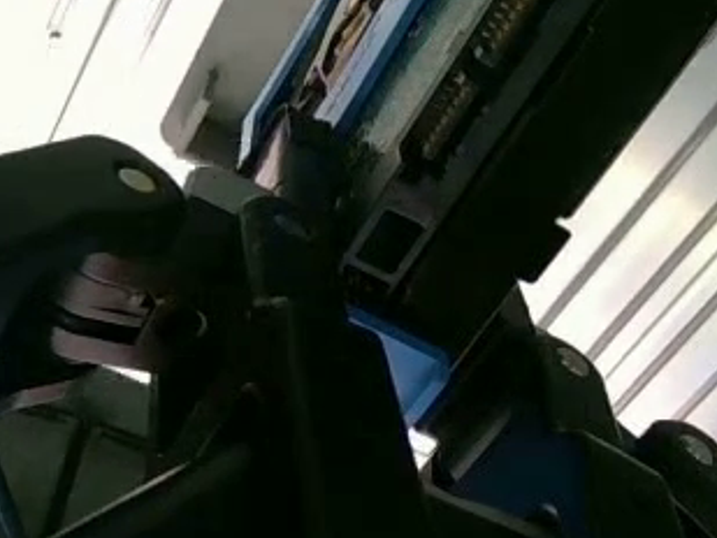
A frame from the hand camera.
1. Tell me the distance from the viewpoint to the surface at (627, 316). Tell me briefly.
The camera is 0.555 m from the surface at (627, 316).
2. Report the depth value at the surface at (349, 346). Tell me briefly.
About 0.101 m.
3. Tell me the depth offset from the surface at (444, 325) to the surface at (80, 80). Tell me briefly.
That's about 0.332 m.
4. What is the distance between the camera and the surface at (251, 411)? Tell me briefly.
Somewhere near 0.096 m.
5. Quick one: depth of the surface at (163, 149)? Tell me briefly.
About 0.485 m from the camera.
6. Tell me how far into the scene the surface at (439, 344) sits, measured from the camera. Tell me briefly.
Approximately 0.135 m.
